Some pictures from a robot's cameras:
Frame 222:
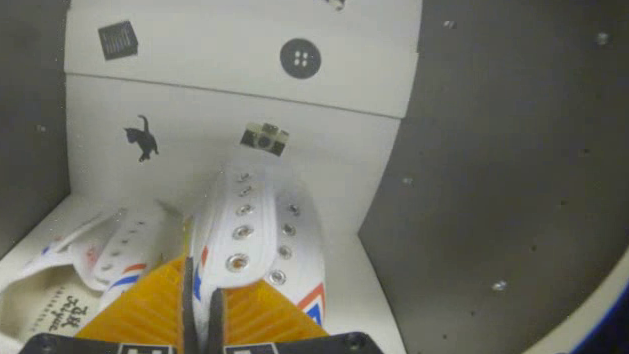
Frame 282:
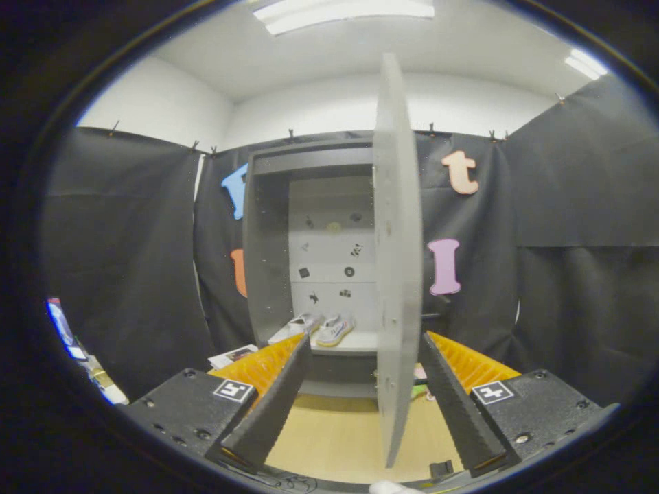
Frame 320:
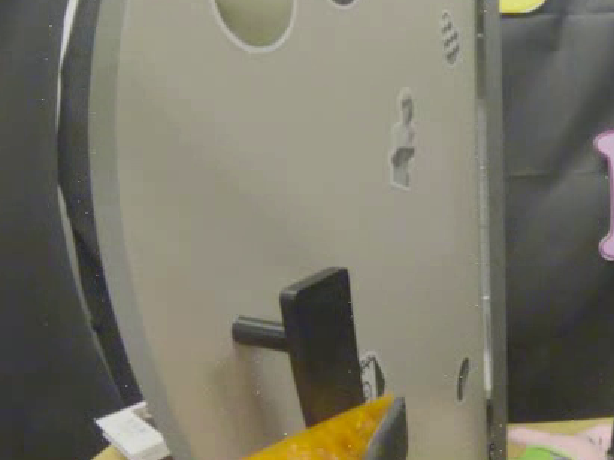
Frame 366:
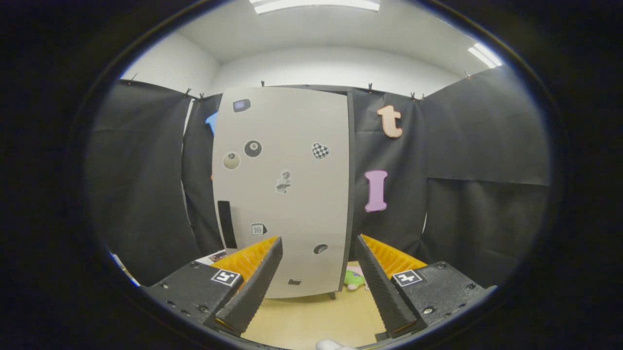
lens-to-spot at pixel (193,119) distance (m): 0.802
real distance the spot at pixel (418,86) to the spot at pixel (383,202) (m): 1.247
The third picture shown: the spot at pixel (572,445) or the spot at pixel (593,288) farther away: spot at pixel (593,288)
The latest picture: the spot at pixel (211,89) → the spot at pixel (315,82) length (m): 0.929
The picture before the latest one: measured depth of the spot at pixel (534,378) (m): 0.931
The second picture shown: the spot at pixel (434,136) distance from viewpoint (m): 1.003
